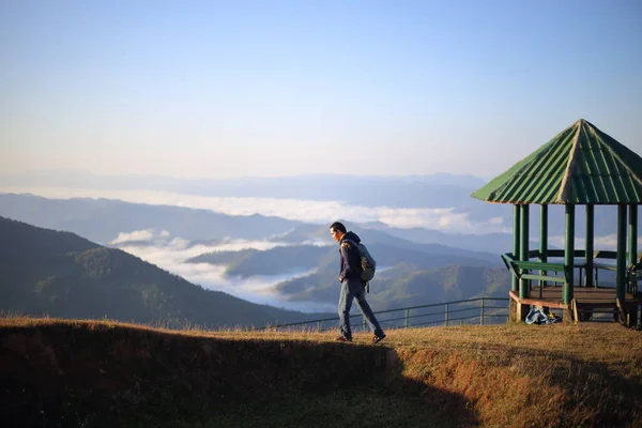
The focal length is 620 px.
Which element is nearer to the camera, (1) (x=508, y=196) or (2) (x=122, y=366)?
(2) (x=122, y=366)

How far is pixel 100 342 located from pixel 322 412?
4.81 m

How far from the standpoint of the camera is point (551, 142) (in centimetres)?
2109

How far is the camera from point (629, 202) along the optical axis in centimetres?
1836

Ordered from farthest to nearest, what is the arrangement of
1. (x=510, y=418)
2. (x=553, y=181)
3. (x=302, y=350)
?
(x=553, y=181), (x=302, y=350), (x=510, y=418)

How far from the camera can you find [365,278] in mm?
13891

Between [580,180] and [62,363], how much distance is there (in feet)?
49.7

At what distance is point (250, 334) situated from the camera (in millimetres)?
15664

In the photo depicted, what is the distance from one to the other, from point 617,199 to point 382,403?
1002 centimetres

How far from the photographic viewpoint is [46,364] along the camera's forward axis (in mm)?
12000

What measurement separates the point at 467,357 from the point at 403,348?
59.7 inches

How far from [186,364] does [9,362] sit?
341 cm

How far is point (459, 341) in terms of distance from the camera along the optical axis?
15.1 metres

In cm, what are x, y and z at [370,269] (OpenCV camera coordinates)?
(111, 122, 1388)

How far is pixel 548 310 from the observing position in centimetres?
2009

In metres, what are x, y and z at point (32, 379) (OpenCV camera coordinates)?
(-5.32, 3.05, 11.54)

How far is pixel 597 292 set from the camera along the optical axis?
2080cm

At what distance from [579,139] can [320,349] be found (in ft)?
39.3

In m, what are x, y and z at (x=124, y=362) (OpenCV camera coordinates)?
(-4.04, 3.05, 12.85)

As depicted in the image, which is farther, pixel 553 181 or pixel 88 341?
pixel 553 181

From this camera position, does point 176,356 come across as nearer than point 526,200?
Yes

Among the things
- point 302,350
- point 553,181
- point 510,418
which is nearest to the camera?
point 510,418

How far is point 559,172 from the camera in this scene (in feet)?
64.3
